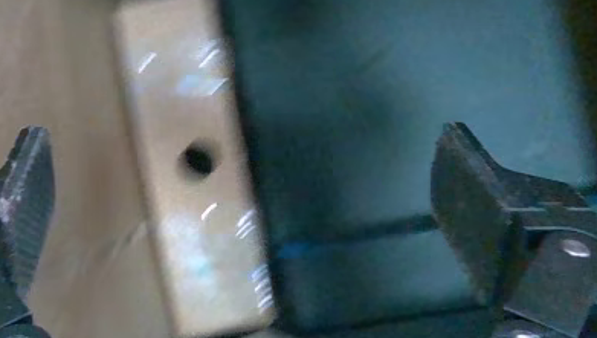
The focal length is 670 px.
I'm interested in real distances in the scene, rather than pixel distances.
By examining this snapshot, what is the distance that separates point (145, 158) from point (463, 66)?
0.174 m

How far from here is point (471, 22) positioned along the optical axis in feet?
1.184

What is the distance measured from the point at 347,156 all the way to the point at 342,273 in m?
0.062

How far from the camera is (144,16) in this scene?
0.337m

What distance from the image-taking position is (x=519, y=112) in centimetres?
36.2

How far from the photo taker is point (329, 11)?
36.5 centimetres

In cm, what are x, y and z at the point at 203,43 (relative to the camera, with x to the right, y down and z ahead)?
(-5.0, -6.6, 34.1)

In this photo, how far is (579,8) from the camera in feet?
1.185

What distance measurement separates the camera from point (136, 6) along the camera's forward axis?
0.336 m

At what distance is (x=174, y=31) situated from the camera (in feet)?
1.113

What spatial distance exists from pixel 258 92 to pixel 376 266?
0.112 meters

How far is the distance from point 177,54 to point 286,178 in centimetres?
8.9

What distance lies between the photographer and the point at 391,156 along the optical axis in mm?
365

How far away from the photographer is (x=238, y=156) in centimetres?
35.4

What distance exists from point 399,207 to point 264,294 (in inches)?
3.35

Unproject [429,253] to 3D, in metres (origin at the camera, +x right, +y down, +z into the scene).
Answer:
(0.066, 0.043, 0.361)

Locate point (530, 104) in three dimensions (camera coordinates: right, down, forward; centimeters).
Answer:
(11.8, -3.4, 36.2)

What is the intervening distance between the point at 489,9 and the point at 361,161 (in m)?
0.103
